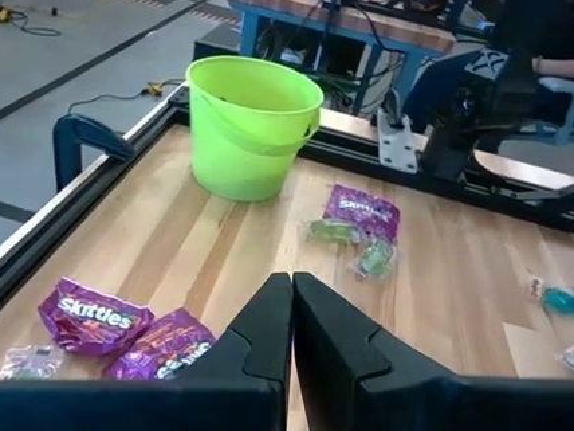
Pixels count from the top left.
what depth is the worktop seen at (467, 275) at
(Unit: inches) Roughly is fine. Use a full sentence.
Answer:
The distance between the lens and the worktop seen at (467, 275) is 18 in.
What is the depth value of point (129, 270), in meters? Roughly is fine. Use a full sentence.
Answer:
Point (129, 270) sits 0.37 m from the camera.
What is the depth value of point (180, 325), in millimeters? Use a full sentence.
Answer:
Looking through the camera, point (180, 325) is about 331 mm away.
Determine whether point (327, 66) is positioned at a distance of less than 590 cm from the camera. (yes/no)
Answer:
Yes
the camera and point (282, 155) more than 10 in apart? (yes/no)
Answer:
Yes
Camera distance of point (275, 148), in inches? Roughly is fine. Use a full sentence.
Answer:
The distance from the camera to point (275, 148) is 17 in.
